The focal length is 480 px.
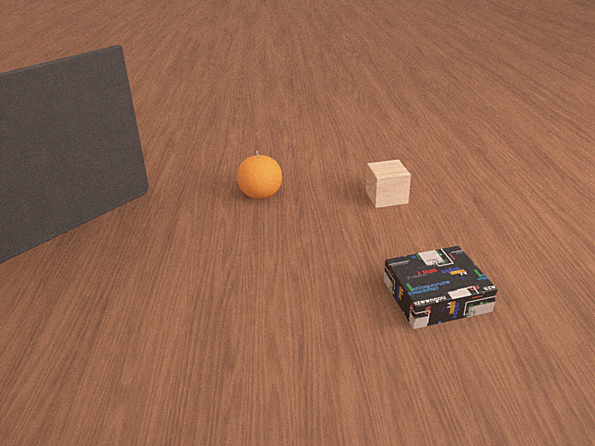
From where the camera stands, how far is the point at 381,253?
0.554 metres

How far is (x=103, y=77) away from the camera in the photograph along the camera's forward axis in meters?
0.574

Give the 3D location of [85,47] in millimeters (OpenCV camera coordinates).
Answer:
(-660, -545, 1499)

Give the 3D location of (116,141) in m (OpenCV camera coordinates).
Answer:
(-0.234, -0.105, 0.624)

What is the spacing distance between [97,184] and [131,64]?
0.802m

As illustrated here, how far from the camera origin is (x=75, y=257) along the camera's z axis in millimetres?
576

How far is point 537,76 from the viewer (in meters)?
1.062

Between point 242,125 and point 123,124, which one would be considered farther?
point 242,125

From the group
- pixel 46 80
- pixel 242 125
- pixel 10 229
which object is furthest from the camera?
pixel 242 125

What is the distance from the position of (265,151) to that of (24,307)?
0.431 m

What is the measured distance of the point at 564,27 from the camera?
4.670 feet

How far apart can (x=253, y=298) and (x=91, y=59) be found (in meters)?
0.332

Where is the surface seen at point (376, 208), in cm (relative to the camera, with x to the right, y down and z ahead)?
(10.5, -1.9, 63.6)

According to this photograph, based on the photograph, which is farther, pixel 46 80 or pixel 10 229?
pixel 10 229

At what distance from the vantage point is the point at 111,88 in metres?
0.588

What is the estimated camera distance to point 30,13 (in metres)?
2.098

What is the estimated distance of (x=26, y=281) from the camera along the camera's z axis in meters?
0.543

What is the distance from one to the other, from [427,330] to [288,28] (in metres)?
1.371

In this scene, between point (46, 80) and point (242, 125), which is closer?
point (46, 80)

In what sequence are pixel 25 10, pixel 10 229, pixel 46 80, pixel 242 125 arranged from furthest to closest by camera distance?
1. pixel 25 10
2. pixel 242 125
3. pixel 10 229
4. pixel 46 80

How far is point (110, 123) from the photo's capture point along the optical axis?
60.7 centimetres

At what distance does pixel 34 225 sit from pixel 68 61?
200 millimetres

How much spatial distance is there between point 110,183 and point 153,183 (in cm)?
8.7
